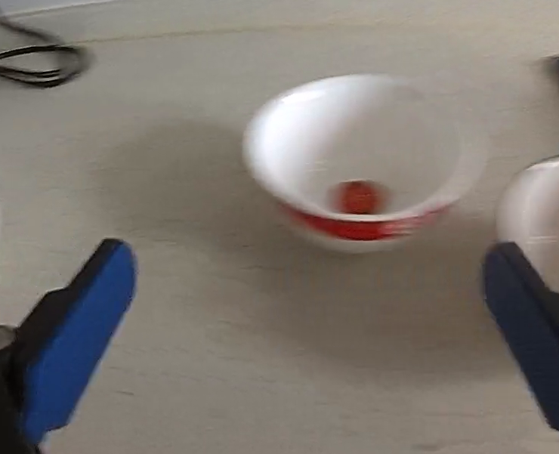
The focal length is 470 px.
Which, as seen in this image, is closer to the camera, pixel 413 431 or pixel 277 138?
pixel 413 431

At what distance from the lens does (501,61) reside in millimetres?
343

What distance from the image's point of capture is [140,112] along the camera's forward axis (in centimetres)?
33.9

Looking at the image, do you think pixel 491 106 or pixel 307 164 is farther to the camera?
pixel 491 106

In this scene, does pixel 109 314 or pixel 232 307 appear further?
pixel 232 307

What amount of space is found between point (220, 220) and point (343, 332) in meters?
0.095

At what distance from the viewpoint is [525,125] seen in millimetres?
289

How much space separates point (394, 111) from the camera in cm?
25.2

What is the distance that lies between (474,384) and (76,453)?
0.176 m

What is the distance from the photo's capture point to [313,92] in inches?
9.50

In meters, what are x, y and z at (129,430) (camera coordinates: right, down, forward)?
(-0.066, 0.093, 0.186)

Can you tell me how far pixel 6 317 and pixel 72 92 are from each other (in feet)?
0.736

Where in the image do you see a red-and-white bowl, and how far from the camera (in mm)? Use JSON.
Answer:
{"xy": [364, 161], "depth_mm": 273}

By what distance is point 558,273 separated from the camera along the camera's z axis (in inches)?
8.05

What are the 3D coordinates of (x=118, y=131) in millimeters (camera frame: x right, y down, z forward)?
(-120, -67, 326)

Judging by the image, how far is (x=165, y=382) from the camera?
20.1 cm

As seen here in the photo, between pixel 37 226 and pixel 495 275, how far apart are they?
263mm

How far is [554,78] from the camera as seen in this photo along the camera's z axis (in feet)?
1.059
